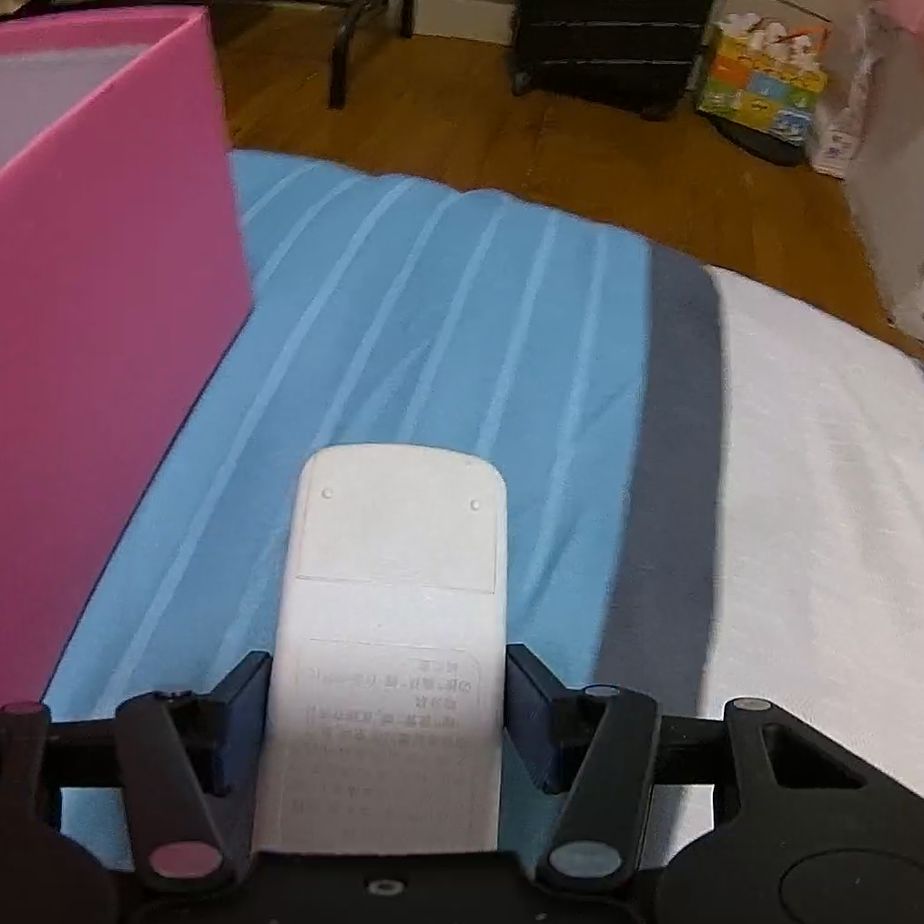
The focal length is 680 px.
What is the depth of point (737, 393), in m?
0.22
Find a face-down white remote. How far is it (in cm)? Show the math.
Pixel: (398, 611)
Endpoints: (275, 645), (505, 657)
Apparent size = √((505 − 275)² + (657 − 645)²) = 230 px
Actual size ≈ 4.4 cm
Depth = focal length × actual size / apparent size = 680 × 4.4 / 230 = 13.0 cm
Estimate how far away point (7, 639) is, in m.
0.14
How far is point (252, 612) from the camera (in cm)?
17.7
